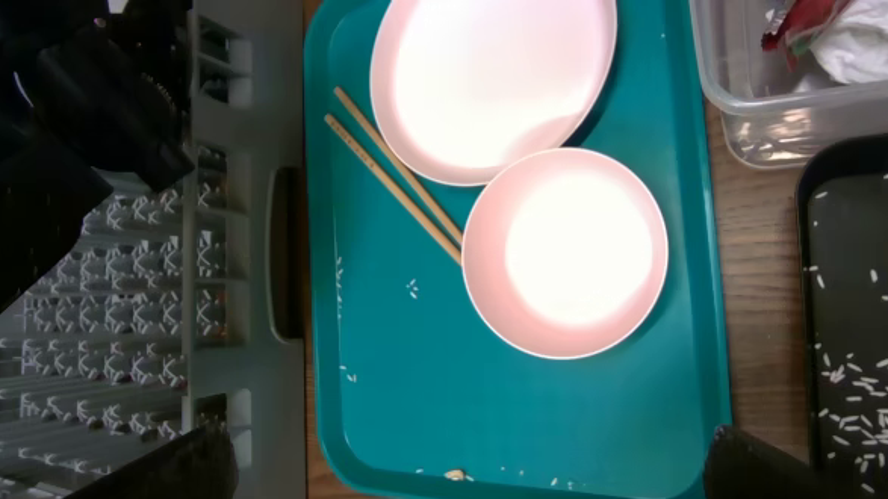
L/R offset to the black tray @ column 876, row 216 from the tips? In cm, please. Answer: Right: 20.9cm
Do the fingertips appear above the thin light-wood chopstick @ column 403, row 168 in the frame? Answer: No
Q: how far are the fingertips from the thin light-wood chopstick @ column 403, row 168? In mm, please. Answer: 315mm
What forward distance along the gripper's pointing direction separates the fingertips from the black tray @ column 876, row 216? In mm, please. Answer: 169mm
